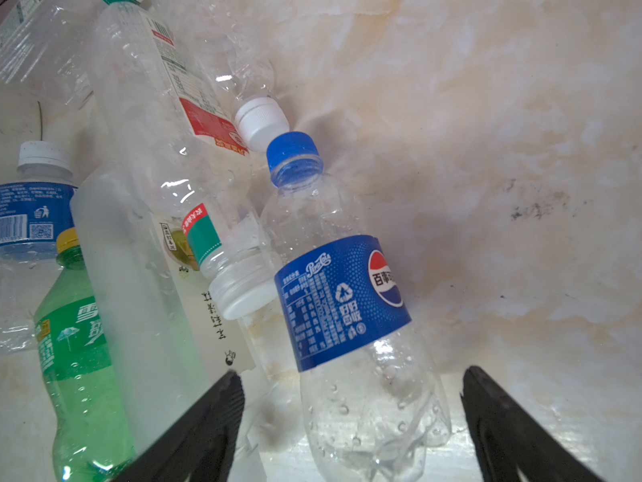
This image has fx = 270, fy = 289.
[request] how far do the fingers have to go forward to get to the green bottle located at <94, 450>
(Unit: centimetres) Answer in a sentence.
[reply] I'd say 2.2 cm.
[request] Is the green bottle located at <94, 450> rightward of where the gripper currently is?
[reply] No.
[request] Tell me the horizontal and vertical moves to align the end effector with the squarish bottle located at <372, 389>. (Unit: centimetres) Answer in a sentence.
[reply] The offset is 0.9 cm right and 0.8 cm down.
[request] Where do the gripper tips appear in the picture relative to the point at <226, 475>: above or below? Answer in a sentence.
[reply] The gripper tips appear above the point at <226, 475> in the picture.
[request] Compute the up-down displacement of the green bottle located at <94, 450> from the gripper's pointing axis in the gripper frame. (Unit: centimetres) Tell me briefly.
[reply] Looks like 8.4 cm down.
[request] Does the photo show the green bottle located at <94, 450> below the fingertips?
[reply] Yes.
